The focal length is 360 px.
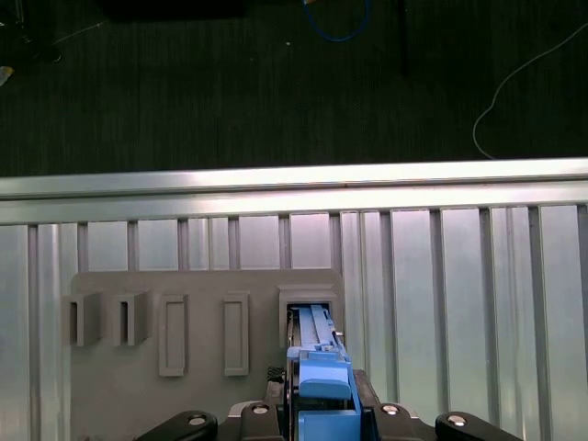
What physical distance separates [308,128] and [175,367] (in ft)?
3.15

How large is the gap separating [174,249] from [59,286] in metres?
0.09

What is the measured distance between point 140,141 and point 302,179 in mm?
982

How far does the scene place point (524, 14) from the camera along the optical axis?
1.17m

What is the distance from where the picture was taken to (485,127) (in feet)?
3.75

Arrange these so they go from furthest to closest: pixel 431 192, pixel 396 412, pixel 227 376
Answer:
1. pixel 431 192
2. pixel 227 376
3. pixel 396 412

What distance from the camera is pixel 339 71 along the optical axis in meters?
1.14

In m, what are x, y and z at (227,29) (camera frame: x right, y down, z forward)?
(-0.210, -0.612, 1.132)

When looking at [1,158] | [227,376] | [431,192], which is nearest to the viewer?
[227,376]

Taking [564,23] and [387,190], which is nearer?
[387,190]

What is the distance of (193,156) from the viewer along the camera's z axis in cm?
111.3

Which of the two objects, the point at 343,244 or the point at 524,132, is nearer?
the point at 343,244

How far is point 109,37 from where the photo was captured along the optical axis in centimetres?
112.1

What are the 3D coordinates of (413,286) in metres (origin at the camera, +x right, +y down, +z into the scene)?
(0.094, 0.048, 0.285)

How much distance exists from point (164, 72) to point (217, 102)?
7.47 inches

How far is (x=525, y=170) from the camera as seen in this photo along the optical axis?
0.940 ft

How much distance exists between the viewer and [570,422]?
0.926 ft

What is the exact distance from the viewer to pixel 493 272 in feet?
0.94

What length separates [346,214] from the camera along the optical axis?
0.942 feet

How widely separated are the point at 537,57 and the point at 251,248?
4.333 ft

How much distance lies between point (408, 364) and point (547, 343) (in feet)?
0.37

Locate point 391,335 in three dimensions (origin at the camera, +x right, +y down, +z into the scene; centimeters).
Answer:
(7.6, 8.7, 28.4)
